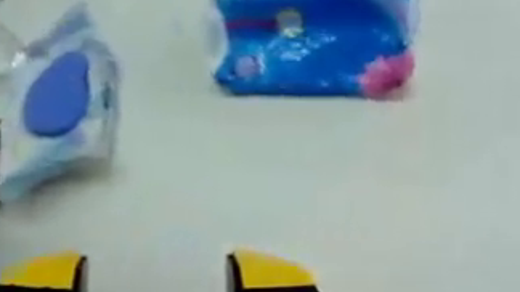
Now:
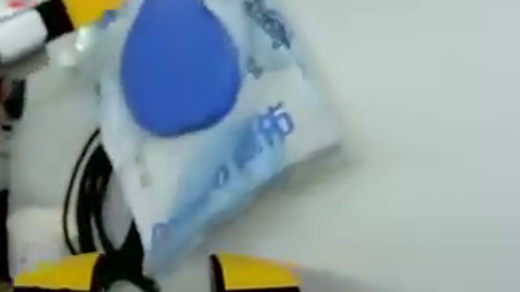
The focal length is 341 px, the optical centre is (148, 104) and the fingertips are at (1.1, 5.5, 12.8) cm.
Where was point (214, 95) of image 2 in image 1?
[66, 121]
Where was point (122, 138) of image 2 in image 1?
[12, 129]
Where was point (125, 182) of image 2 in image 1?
[2, 155]
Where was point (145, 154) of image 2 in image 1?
[19, 142]
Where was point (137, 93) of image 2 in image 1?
[31, 106]
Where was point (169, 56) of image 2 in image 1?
[57, 93]
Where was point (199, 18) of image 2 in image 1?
[80, 79]
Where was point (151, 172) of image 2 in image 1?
[18, 152]
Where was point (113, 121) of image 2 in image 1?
[11, 117]
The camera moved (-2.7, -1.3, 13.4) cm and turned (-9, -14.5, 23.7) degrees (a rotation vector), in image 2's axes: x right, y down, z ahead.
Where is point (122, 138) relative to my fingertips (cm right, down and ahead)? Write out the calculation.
Same point in image 1: (12, 129)
Lens distortion: too large to triangulate
Depth ≈ 20.0 cm
Right of the camera = (x − centre x) × depth / focal length = (122 − 148) × 20.0 / 341 = -1.5 cm
Down from the camera = (y − centre y) × depth / focal length = (138 − 104) × 20.0 / 341 = 2.0 cm
Offset = (right, down, depth) − fingertips = (-1.5, 2.0, 20.0) − (1.1, 5.5, 12.8) = (-2.6, -3.5, 7.2) cm
Between the fingers? no
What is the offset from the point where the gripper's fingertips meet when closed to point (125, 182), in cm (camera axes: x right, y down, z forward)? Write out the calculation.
Same point in image 1: (2, 155)
Lens distortion: too large to triangulate
Depth ≈ 18.3 cm
Right of the camera = (x − centre x) × depth / focal length = (125 − 148) × 18.3 / 341 = -1.2 cm
Down from the camera = (y − centre y) × depth / focal length = (182 − 104) × 18.3 / 341 = 4.2 cm
Offset = (right, down, depth) − fingertips = (-1.2, 4.2, 18.3) − (1.1, 5.5, 12.8) = (-2.3, -1.3, 5.5) cm
Between the fingers? no
